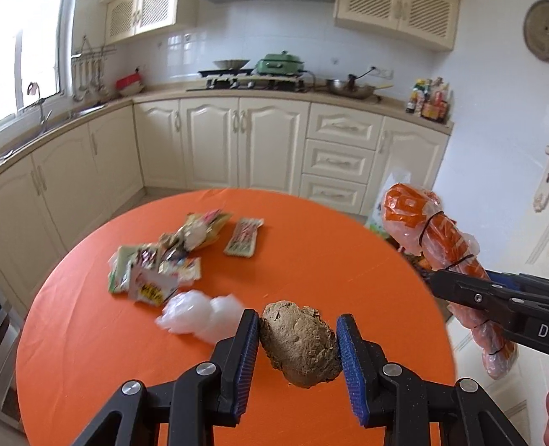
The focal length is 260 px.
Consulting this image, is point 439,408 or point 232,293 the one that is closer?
point 439,408

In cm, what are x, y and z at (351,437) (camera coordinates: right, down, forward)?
(6.1, 17.7, 16.5)

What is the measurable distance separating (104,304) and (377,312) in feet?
1.074

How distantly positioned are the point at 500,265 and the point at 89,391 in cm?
92.2

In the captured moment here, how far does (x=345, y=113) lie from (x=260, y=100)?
443 mm

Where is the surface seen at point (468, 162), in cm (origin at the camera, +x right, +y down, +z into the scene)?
(88.9, -31.4, 100.5)

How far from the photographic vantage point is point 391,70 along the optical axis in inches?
58.99

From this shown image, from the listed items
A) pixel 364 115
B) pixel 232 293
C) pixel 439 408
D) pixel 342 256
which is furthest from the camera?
pixel 364 115

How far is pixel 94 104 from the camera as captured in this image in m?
1.573

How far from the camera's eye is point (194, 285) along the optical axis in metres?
0.308

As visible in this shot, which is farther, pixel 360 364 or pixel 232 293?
pixel 232 293

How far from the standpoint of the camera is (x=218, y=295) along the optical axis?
0.978ft

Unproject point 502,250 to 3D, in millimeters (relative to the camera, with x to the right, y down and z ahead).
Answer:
(801, 72, 704)

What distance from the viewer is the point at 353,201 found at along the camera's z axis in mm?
1541

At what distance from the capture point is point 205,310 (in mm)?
237

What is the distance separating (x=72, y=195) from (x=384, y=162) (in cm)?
170.5

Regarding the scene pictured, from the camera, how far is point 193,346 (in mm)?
241

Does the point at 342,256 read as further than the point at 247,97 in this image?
No

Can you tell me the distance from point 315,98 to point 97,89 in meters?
1.679

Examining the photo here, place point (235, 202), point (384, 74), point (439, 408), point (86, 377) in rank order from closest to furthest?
1. point (439, 408)
2. point (86, 377)
3. point (235, 202)
4. point (384, 74)

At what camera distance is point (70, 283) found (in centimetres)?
29.1

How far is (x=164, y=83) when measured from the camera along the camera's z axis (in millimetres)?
1837

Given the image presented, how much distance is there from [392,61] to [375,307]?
5.920 feet
